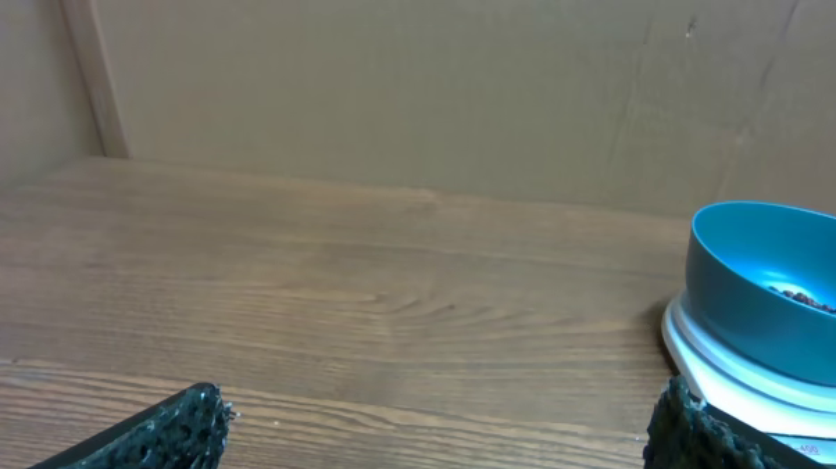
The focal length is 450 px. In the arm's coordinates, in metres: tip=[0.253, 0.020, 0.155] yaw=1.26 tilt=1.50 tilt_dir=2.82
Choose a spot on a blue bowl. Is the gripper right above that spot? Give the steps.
Blue bowl: at (764, 244)
Where the gripper would land: below the picture
Error right in the picture ≈ 0.285 m
Error up in the picture ≈ 0.273 m
Picture right, in the arm's axes = (cos(yaw), sin(yaw)) = (cos(1.26), sin(1.26)) = (0.306, 0.952)
Picture up, in the arm's axes = (-sin(yaw), cos(yaw)) = (-0.952, 0.306)
Move = error right × picture right + error up × picture up = 0.285 × (0.306, 0.952) + 0.273 × (-0.952, 0.306) = (-0.173, 0.355) m
Goal = tip + move = (0.253, 0.020) + (-0.173, 0.355) = (0.080, 0.375) m
Distance to move = √((-0.173)² + 0.355²) = 0.395 m
Lined up (within 0.02 m)? 0.395 ≥ 0.02, so no
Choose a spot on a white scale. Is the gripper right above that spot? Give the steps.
White scale: at (828, 421)
Where the gripper would land: below the picture
Error right in the picture ≈ 0.257 m
Error up in the picture ≈ 0.128 m
Picture right, in the arm's axes = (cos(yaw), sin(yaw)) = (cos(1.26), sin(1.26)) = (0.306, 0.952)
Picture up, in the arm's axes = (-sin(yaw), cos(yaw)) = (-0.952, 0.306)
Move = error right × picture right + error up × picture up = 0.257 × (0.306, 0.952) + 0.128 × (-0.952, 0.306) = (-0.043, 0.284) m
Goal = tip + move = (0.253, 0.020) + (-0.043, 0.284) = (0.210, 0.304) m
Distance to move = √((-0.043)² + 0.284²) = 0.287 m
Lined up (within 0.02 m)? 0.287 ≥ 0.02, so no
